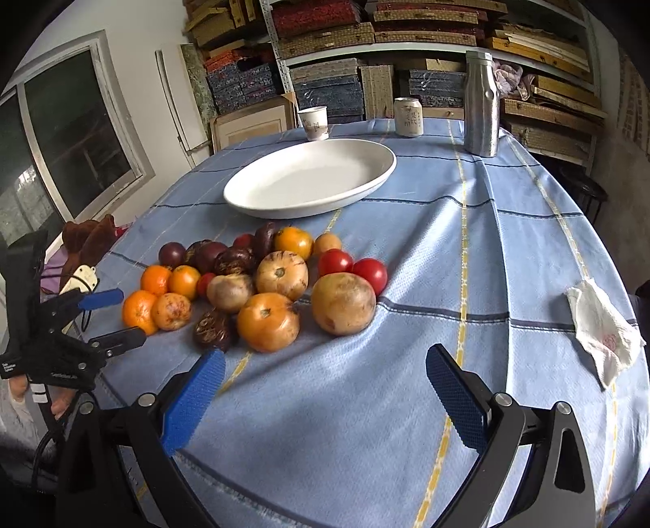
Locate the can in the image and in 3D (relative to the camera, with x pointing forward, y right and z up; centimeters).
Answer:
[408, 117], at (43.5, 17.5, 34.0)

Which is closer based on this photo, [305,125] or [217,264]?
[217,264]

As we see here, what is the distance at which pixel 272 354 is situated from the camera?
0.177 m

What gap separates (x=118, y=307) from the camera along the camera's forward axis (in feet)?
0.852

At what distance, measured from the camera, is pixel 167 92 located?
1000mm

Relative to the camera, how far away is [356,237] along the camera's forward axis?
257mm

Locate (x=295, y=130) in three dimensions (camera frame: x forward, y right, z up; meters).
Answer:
(0.666, -0.097, 0.449)

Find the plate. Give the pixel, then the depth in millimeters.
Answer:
(378,156), 351 millimeters

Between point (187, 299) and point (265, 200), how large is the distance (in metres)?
0.192

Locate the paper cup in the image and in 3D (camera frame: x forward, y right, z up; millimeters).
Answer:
(314, 123), at (516, -30, 366)

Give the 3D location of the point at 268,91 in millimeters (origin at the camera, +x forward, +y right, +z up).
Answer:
(1236, -372, 1181)

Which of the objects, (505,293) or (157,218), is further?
(157,218)

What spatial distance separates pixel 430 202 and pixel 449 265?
0.107m

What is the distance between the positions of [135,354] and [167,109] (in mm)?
1638

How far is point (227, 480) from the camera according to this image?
10.3 cm

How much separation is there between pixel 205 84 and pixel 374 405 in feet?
6.597

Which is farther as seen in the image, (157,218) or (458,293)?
(157,218)

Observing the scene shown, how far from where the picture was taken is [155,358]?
0.606 ft

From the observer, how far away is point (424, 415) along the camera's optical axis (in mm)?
127

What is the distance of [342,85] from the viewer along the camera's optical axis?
1092 mm
